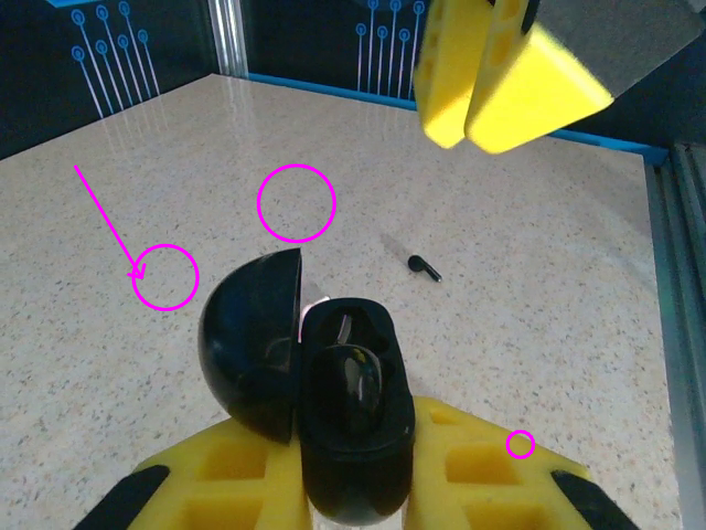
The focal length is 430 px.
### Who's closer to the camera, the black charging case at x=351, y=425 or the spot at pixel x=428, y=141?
The black charging case at x=351, y=425.

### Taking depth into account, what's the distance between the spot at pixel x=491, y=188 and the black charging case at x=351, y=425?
About 45.3 cm.

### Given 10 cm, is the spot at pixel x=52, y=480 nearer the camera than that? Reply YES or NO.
NO.

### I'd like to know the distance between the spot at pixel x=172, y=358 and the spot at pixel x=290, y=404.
About 26.2 cm.

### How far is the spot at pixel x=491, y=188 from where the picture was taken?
About 47.8 cm.

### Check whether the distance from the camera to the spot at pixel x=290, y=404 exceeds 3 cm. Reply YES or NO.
YES.

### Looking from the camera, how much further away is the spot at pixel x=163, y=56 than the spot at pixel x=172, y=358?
About 38.7 cm.

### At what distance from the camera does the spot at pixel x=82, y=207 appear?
About 43.6 cm.

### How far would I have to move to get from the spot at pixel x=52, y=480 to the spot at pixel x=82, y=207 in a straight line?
About 29.4 cm.

